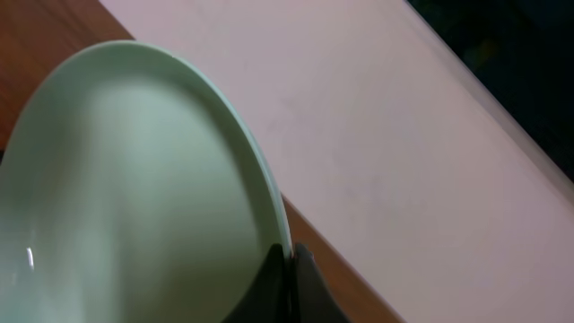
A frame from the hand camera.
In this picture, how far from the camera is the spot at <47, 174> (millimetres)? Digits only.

145

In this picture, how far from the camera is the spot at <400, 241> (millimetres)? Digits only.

532

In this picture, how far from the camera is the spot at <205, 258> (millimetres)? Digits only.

112

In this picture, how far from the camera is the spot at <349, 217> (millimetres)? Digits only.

548

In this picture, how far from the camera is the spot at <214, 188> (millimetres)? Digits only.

108

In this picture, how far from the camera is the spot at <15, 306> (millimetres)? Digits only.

149

